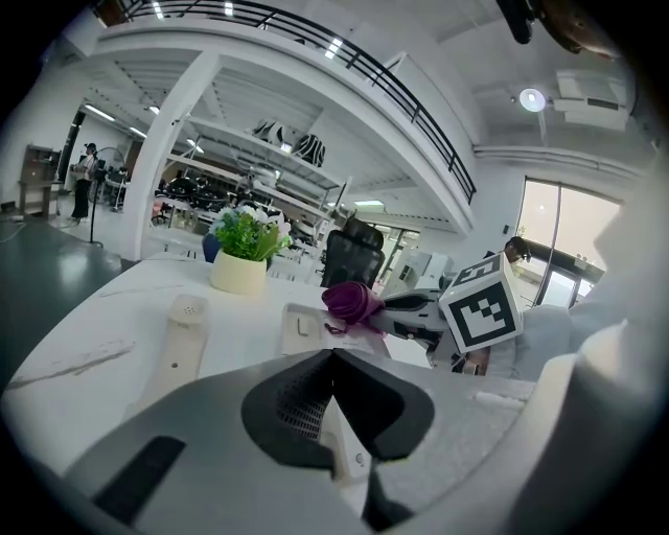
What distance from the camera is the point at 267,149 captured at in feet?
4.412

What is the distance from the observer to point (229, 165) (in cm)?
453.2

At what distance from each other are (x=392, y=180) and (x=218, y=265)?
11.361 feet

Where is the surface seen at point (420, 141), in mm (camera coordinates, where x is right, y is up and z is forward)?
(1214, 1737, 1633)

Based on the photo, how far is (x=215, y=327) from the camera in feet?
0.649

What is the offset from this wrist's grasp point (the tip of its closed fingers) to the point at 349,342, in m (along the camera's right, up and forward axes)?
(0.017, -0.047, 0.093)

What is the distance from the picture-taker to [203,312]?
0.530ft

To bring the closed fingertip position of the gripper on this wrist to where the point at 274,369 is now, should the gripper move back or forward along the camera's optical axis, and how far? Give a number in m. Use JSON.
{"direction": "back", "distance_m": 0.040}

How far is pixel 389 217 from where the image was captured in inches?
188.00

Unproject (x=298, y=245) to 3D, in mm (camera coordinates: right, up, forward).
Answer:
(-370, 269, 1740)

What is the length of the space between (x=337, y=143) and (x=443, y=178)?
188.9cm

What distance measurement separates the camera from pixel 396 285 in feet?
13.283

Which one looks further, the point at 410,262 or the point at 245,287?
the point at 410,262

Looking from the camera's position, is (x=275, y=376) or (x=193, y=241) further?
(x=193, y=241)

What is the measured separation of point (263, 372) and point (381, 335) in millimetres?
217

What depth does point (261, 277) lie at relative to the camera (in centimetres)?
34.8

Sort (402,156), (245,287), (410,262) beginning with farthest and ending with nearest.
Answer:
1. (410,262)
2. (402,156)
3. (245,287)

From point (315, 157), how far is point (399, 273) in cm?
353.2

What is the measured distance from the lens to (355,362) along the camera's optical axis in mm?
84

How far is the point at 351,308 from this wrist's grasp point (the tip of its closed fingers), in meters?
0.112

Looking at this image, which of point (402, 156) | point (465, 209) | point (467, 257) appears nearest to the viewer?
point (402, 156)

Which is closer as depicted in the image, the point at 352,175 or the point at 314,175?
the point at 314,175

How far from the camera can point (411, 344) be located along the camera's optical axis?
0.377 meters

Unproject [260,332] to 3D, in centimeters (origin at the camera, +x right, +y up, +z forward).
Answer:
(-11.5, -10.4, 23.4)

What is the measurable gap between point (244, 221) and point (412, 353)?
477 millimetres

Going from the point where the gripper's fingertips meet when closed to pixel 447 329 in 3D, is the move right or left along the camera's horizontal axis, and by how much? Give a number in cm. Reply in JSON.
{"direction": "right", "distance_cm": 11.1}
